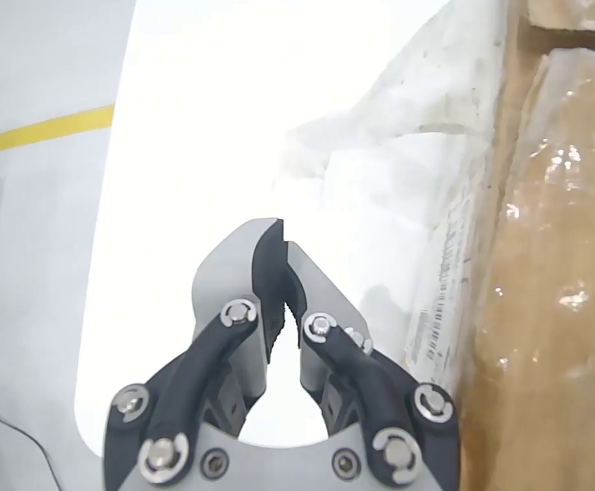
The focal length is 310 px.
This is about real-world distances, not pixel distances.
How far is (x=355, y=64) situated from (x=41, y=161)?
1.562m

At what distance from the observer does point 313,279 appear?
11.4cm

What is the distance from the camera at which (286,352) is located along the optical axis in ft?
0.844

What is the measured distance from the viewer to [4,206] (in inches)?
50.95

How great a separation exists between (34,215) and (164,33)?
1305 millimetres

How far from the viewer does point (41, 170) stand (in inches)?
49.93

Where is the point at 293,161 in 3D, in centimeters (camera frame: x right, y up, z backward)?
(-0.4, 7.6, -28.3)

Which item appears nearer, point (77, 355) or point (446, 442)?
point (446, 442)

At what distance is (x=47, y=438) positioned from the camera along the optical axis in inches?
40.21

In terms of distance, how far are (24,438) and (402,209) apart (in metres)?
1.557

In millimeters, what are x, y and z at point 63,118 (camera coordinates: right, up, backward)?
(-1036, 565, -1289)

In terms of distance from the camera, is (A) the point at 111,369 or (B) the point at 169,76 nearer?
(A) the point at 111,369

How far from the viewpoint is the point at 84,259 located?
1115 mm

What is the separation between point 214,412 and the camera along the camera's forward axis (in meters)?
0.077

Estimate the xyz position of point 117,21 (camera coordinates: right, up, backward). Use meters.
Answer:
(-0.814, 1.019, -1.314)

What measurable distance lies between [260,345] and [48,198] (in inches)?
60.93

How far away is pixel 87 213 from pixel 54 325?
441mm

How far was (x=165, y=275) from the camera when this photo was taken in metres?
0.301

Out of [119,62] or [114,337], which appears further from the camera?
[119,62]

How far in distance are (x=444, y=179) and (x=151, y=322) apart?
0.293 meters

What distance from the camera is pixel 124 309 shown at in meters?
0.308

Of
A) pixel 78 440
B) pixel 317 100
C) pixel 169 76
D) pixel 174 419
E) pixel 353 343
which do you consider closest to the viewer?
pixel 174 419

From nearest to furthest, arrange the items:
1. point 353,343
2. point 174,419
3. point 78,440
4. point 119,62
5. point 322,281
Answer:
point 174,419, point 353,343, point 322,281, point 78,440, point 119,62
